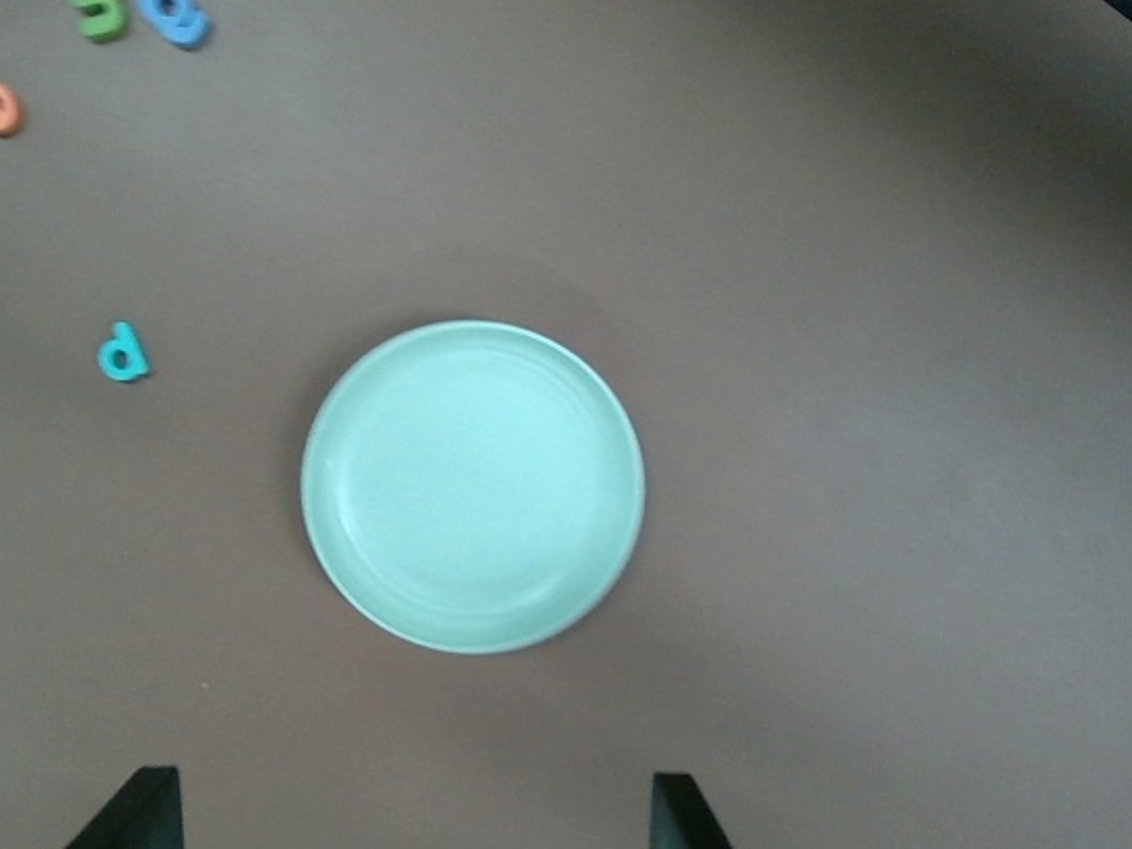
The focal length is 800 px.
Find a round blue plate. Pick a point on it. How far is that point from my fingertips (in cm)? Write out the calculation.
Where the fingertips would meet: pixel (423, 790), depth: about 16.4 cm
Round blue plate: pixel (474, 476), depth: about 48.6 cm
Forward = object depth - fingertip depth = 48.6 - 16.4 = 32.2 cm
Right of the fingertips: about 1.0 cm
Down from the fingertips: about -7.4 cm
Total distance = sqrt(forward^2 + right^2 + down^2) = sqrt(32.2^2 + 1.0^2 + (-7.4)^2) = 33.1 cm
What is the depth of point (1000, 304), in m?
0.47
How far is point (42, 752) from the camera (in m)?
0.53
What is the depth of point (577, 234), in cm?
46.4
